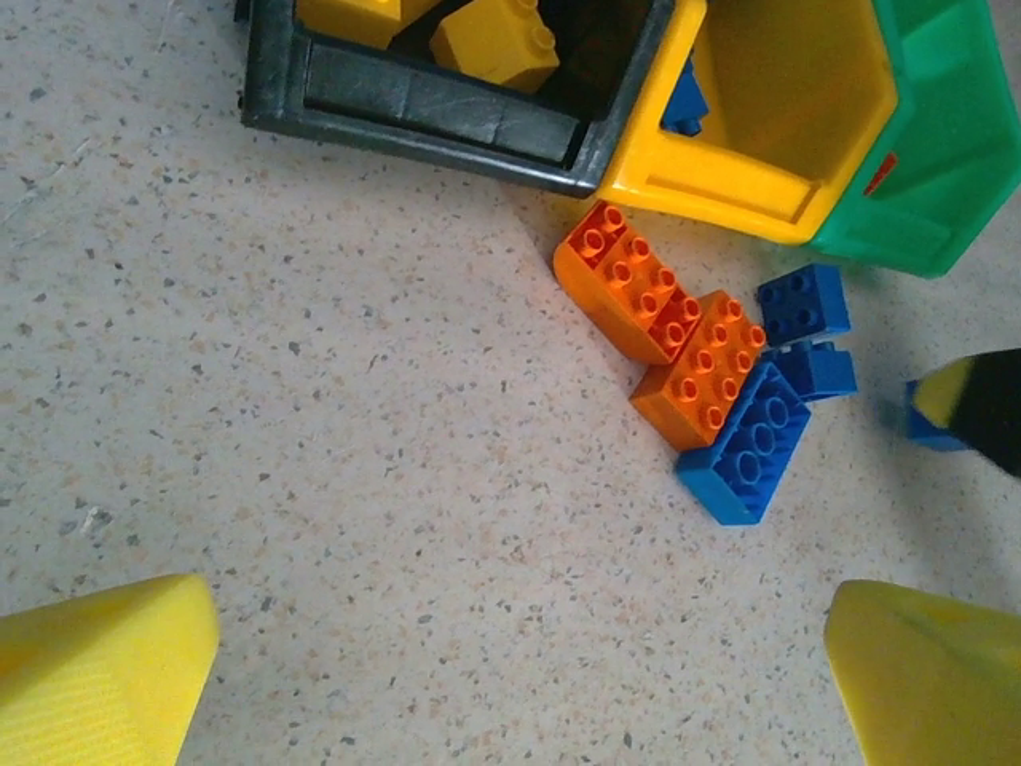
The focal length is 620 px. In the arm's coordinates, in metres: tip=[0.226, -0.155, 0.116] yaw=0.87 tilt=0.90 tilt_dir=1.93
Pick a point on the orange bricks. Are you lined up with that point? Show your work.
Orange bricks: pixel (630, 297)
Spot straight below the gripper: (331, 583)
Gap right in the image ≈ 0.099 m
Gap up in the image ≈ 0.104 m
Image right, in the arm's axes = (cos(yaw), sin(yaw)) = (cos(0.87), sin(0.87)) = (0.645, 0.764)
Image up, in the arm's axes = (-sin(yaw), cos(yaw)) = (-0.764, 0.645)
Move = gap right × image right + gap up × image up = 0.099 × (0.645, 0.764) + 0.104 × (-0.764, 0.645) = (-0.016, 0.143) m
Goal = tip + move = (0.226, -0.155) + (-0.016, 0.143) = (0.210, -0.012) m
Length of the move = √((-0.016)² + 0.143²) = 0.144 m
Lined up (within 0.02 m)? 0.144 ≥ 0.02, so no
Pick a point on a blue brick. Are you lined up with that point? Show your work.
Blue brick: pixel (745, 458)
Spot straight below the gripper: (331, 583)
Gap right in the image ≈ 0.156 m
Gap up in the image ≈ 0.048 m
Image right, in the arm's axes = (cos(yaw), sin(yaw)) = (cos(0.87), sin(0.87)) = (0.645, 0.764)
Image up, in the arm's axes = (-sin(yaw), cos(yaw)) = (-0.764, 0.645)
Move = gap right × image right + gap up × image up = 0.156 × (0.645, 0.764) + 0.048 × (-0.764, 0.645) = (0.064, 0.150) m
Goal = tip + move = (0.226, -0.155) + (0.064, 0.150) = (0.290, -0.005) m
Length of the move = √(0.064² + 0.150²) = 0.163 m
Lined up (within 0.02 m)? 0.163 ≥ 0.02, so no
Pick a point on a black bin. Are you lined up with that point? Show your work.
Black bin: pixel (415, 118)
Spot straight below the gripper: (331, 583)
Gap right in the image ≈ 0.004 m
Gap up in the image ≈ 0.137 m
Image right, in the arm's axes = (cos(yaw), sin(yaw)) = (cos(0.87), sin(0.87)) = (0.645, 0.764)
Image up, in the arm's axes = (-sin(yaw), cos(yaw)) = (-0.764, 0.645)
Move = gap right × image right + gap up × image up = 0.004 × (0.645, 0.764) + 0.137 × (-0.764, 0.645) = (-0.102, 0.091) m
Goal = tip + move = (0.226, -0.155) + (-0.102, 0.091) = (0.124, -0.064) m
Length of the move = √((-0.102)² + 0.091²) = 0.137 m
Lined up (within 0.02 m)? 0.137 ≥ 0.02, so no
